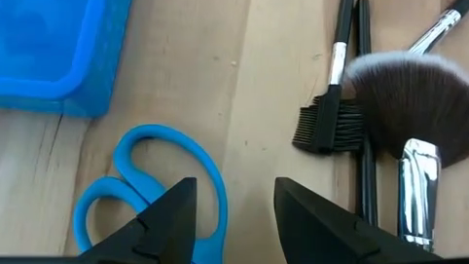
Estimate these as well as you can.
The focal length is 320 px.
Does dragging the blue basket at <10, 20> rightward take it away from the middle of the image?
No.
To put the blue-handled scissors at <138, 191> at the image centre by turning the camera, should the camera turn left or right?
Left.
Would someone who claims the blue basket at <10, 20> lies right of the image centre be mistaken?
Yes.
